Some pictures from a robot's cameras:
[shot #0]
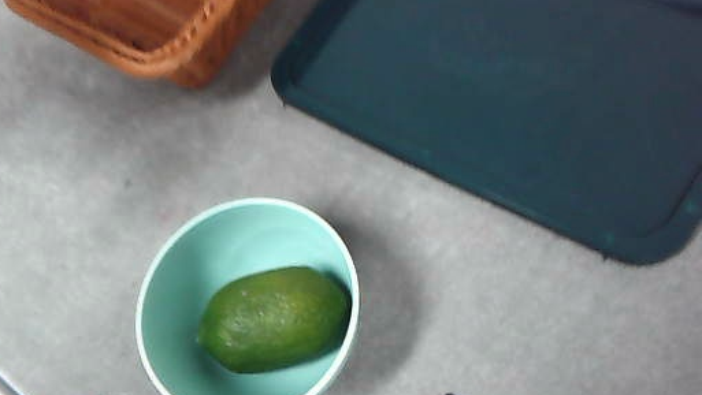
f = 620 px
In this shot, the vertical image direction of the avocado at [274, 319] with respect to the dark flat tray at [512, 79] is down.
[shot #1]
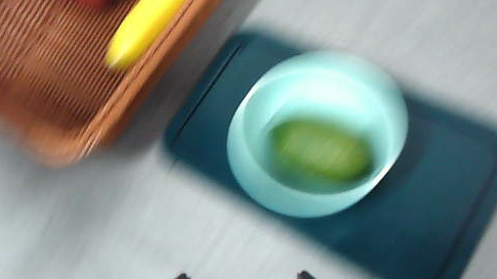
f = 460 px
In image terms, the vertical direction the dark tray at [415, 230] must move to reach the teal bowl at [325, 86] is up.
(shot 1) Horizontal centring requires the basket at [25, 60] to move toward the right.
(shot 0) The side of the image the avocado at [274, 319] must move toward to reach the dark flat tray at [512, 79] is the right.
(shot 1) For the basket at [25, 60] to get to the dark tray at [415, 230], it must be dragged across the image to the right.
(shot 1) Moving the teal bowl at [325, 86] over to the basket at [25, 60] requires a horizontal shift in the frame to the left.
